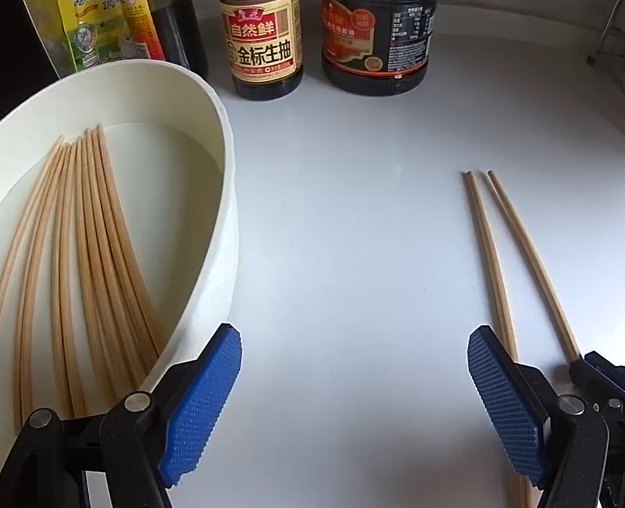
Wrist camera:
Is it pixel (183,218) or pixel (259,430) that's farther from the camera?
pixel (183,218)
Tell me the distance from the viewpoint to the white oval dish @ (221,121). No need to be exact.
~18 cm
Pixel (439,443) vs pixel (247,277), which is nearer the lens?
pixel (439,443)
Is pixel (166,353) or pixel (203,504) the nearer one?
pixel (166,353)
